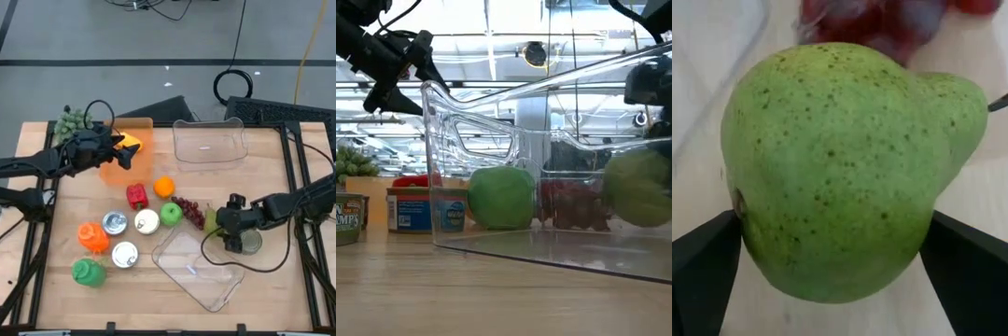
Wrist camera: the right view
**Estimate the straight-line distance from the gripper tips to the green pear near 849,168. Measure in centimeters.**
4.2 cm

